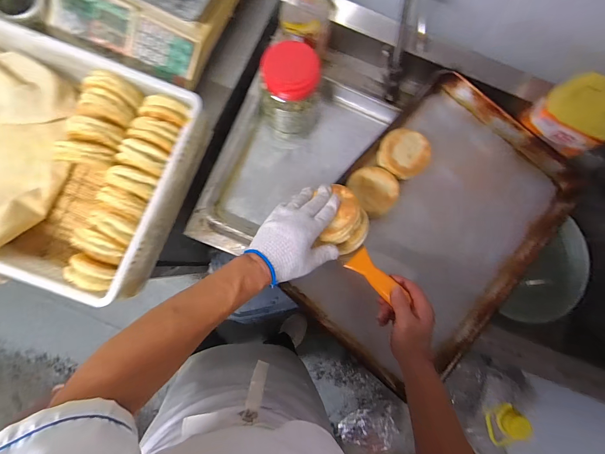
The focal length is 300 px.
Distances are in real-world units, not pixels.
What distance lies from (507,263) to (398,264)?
23.3 cm

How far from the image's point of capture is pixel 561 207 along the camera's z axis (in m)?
0.654

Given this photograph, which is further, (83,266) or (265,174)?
(265,174)

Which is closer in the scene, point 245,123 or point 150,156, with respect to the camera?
point 150,156

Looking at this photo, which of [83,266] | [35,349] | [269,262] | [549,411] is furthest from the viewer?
[35,349]

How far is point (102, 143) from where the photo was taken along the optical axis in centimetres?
55.3

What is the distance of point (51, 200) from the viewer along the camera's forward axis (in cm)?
61.3

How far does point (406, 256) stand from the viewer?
660mm

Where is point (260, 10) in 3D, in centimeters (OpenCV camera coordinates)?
(-10.4, -54.2, 74.5)

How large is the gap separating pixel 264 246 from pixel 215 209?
0.281m

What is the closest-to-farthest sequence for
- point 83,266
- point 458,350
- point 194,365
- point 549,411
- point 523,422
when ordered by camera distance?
point 83,266
point 458,350
point 194,365
point 523,422
point 549,411

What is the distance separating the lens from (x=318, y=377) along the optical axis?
144.7 centimetres

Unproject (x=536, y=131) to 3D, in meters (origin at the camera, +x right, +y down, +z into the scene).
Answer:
(0.498, -0.203, 0.636)

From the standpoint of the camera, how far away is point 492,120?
663mm

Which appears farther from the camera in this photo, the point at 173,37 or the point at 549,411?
the point at 549,411

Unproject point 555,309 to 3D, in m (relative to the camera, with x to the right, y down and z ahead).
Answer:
(0.841, 0.275, 0.991)

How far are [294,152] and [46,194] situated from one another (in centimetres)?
52.6

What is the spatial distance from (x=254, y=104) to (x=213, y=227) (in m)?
0.295

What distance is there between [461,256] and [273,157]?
1.586 feet

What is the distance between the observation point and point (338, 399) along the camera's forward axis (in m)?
1.453

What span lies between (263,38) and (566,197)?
2.594 ft

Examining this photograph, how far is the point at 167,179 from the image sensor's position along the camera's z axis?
0.543 meters

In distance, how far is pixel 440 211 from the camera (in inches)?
26.11
